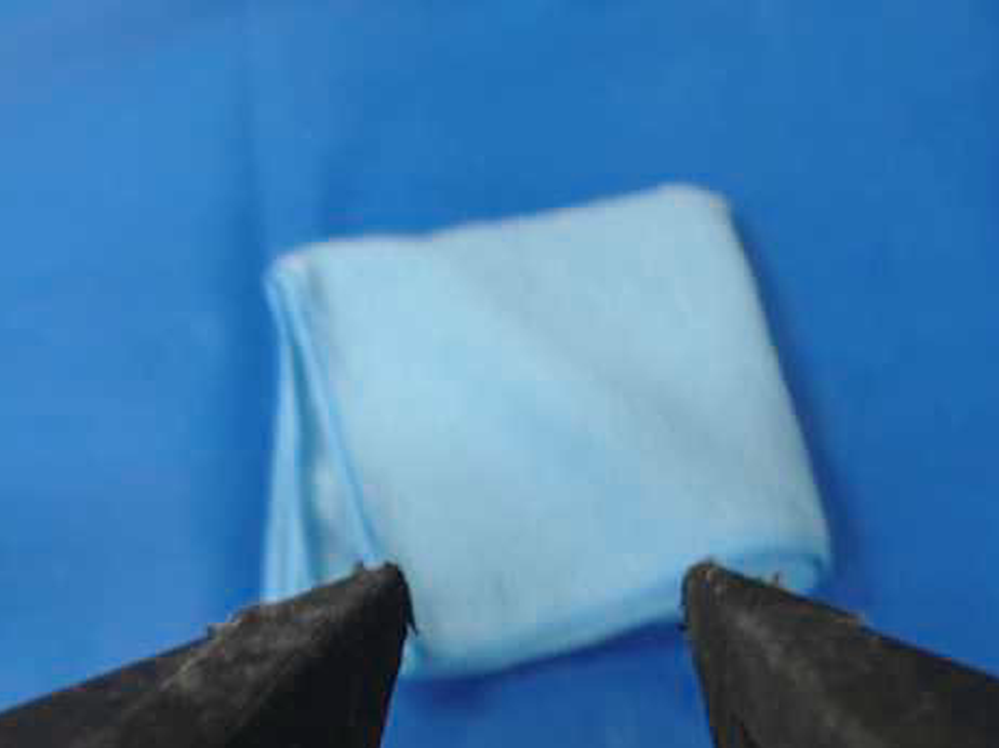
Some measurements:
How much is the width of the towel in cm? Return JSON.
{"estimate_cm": 15.2}
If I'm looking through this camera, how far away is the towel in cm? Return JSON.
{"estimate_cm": 39.9}
